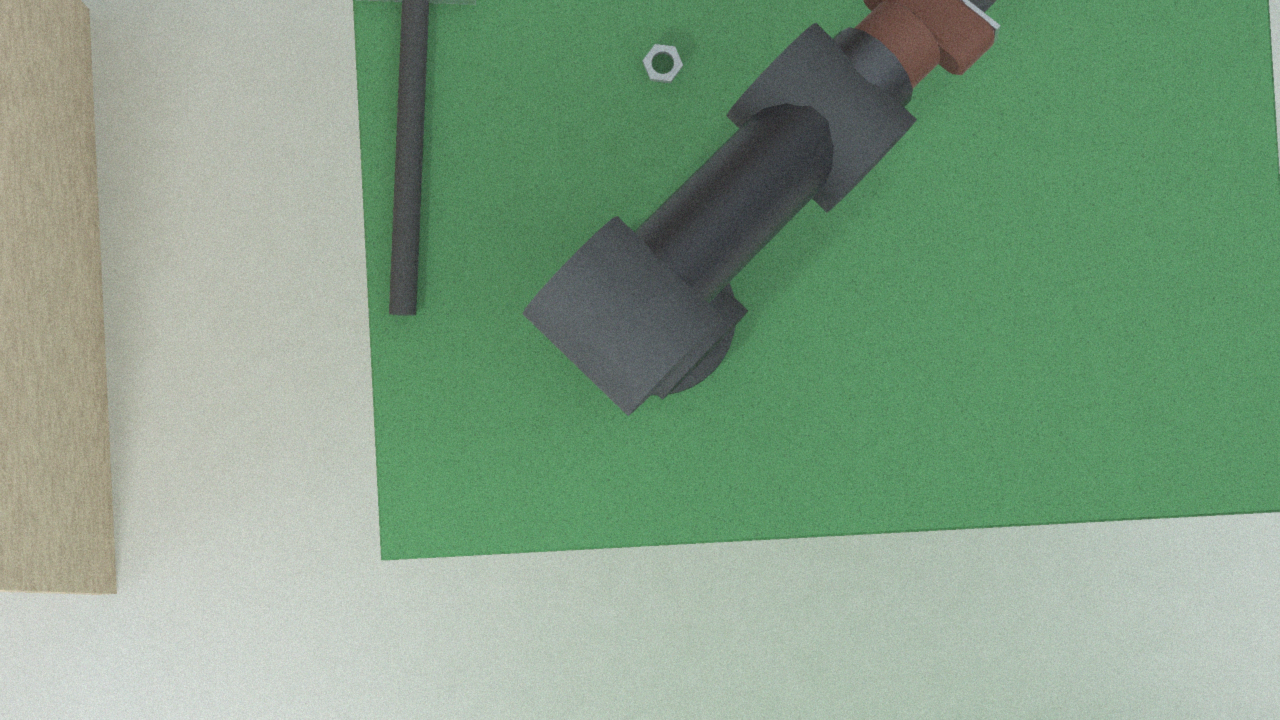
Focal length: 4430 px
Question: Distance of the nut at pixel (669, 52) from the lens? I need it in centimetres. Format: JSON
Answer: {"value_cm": 405}

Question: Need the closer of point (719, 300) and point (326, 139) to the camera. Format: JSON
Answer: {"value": "point (719, 300)"}

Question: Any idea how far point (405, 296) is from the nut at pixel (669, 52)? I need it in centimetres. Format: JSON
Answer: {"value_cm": 33}

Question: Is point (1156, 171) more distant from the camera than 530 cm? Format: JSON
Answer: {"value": false}

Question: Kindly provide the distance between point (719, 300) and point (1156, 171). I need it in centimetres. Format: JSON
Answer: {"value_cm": 45}

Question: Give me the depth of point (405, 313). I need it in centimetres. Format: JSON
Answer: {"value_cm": 403}

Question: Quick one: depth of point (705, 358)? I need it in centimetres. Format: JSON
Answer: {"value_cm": 401}

